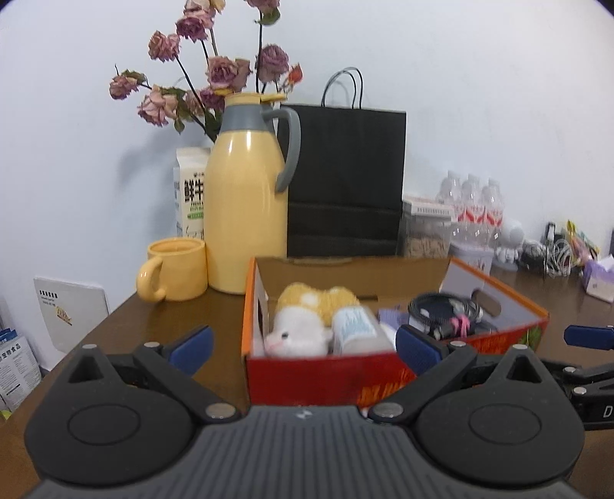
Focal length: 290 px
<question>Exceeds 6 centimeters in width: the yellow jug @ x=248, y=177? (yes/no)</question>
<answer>yes</answer>
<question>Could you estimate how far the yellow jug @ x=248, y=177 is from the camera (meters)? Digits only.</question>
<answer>0.394</answer>
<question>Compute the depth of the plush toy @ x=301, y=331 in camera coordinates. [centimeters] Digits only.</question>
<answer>26.2</answer>
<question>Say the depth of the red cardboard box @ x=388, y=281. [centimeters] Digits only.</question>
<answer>43.4</answer>
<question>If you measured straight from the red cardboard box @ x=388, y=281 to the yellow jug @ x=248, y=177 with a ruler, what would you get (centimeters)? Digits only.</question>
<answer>26.3</answer>
